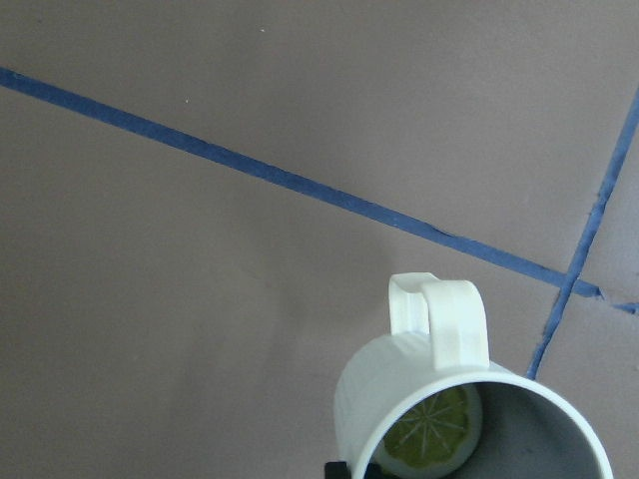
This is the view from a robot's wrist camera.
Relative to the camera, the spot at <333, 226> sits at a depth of 298 millimeters.
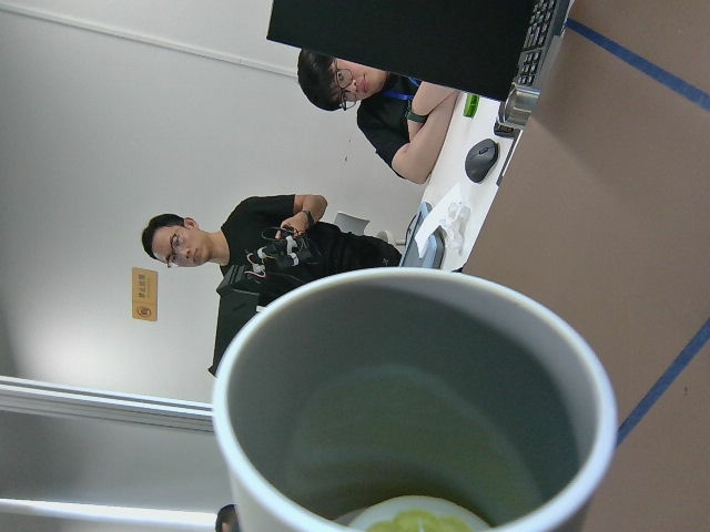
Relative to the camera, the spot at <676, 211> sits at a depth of 394 millimeters.
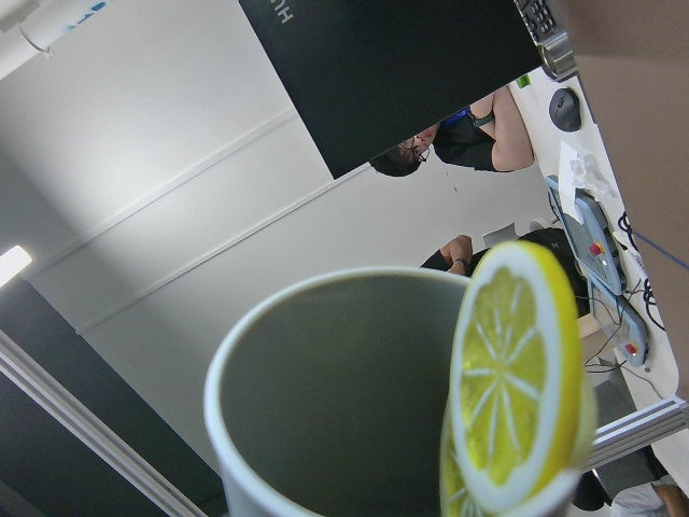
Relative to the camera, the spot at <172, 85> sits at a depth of 2570 millimeters.
